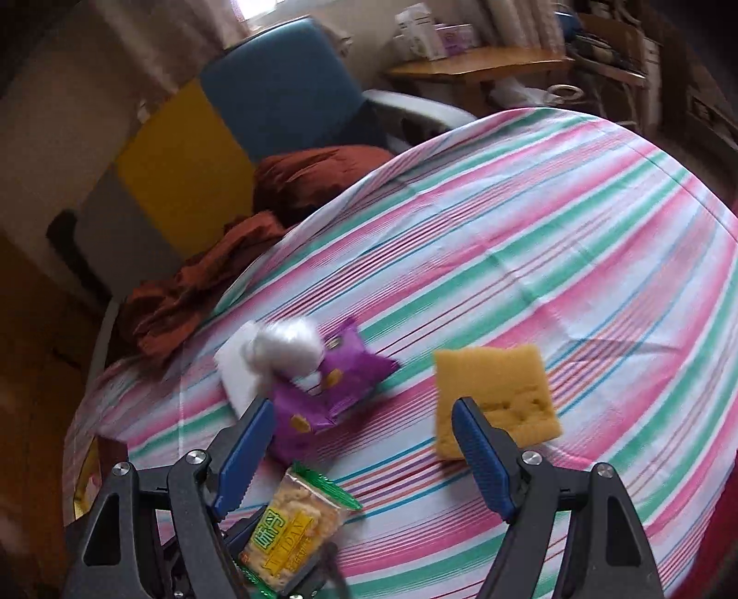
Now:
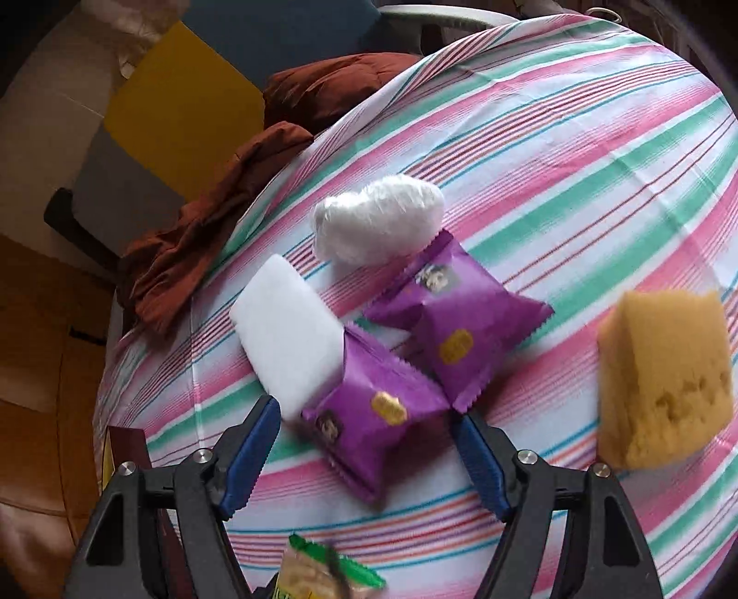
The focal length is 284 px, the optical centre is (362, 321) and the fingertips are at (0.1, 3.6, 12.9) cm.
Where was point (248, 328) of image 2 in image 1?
[227, 369]
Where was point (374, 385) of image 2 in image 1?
[293, 410]
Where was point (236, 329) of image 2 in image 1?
[218, 369]
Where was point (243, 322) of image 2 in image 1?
[224, 364]
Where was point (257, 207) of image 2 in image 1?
[239, 284]
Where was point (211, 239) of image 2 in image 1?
[203, 300]
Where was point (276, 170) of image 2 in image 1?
[254, 258]
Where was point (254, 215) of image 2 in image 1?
[237, 289]
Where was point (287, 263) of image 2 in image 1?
[256, 328]
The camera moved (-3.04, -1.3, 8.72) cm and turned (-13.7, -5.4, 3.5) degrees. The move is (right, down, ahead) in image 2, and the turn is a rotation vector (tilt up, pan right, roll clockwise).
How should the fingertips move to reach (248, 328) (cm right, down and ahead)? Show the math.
Same point in image 1: (227, 369)
Lens distortion: too large to triangulate
Estimated depth ≈ 16.6 cm
Right of the camera ≈ -7.0 cm
Down from the camera ≈ 0.4 cm
From the fingertips = (right, down, depth) − fingertips = (-7.0, 0.4, 16.6) − (0.1, 3.6, 12.9) = (-7.1, -3.2, 3.7) cm
Between the fingers? no
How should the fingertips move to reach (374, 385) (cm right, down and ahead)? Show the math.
Same point in image 1: (293, 410)
Lens distortion: too large to triangulate
Estimated depth ≈ 10.5 cm
Right of the camera = (x − centre x) × depth / focal length = (374 − 362) × 10.5 / 284 = 0.4 cm
Down from the camera = (y − centre y) × depth / focal length = (385 − 321) × 10.5 / 284 = 2.4 cm
From the fingertips = (right, down, depth) − fingertips = (0.4, 2.4, 10.5) − (0.1, 3.6, 12.9) = (0.3, -1.2, -2.4) cm
Between the fingers? no
